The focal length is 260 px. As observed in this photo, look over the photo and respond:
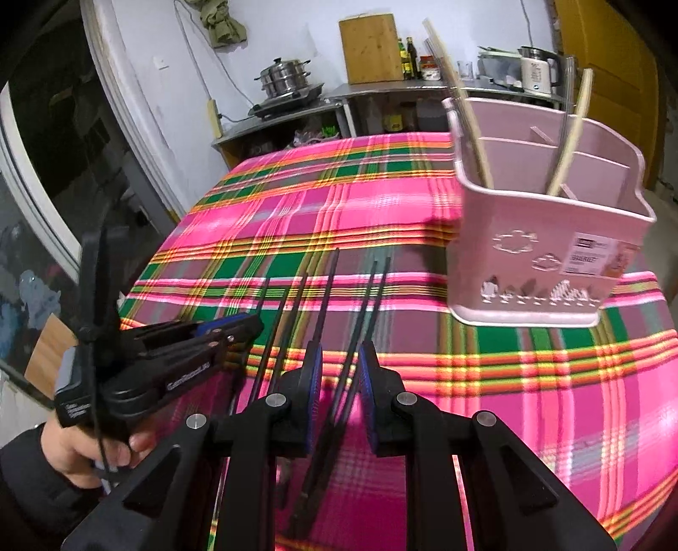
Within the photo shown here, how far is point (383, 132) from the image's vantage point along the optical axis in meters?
1.295

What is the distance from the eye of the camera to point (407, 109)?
1.171m

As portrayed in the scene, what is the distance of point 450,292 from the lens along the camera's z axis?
198 mm

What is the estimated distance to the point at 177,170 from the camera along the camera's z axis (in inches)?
40.31

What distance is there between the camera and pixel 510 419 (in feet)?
0.409

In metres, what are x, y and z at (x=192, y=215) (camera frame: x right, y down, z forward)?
(-0.289, -0.137, 0.448)

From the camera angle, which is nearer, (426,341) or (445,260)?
(426,341)

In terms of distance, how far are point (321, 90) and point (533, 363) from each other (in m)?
1.592

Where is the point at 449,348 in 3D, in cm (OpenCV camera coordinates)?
(8.0, 4.5, 17.1)

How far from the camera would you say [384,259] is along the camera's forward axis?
0.243 meters

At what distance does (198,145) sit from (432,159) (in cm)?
125.8

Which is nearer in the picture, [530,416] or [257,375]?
[530,416]

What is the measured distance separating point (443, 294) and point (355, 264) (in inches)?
3.46

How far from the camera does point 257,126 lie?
108.0 cm

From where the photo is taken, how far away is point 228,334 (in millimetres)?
186

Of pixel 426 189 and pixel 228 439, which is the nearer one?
pixel 228 439

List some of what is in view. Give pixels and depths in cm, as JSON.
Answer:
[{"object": "pink divided utensil holder", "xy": [529, 263], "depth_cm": 12.6}]
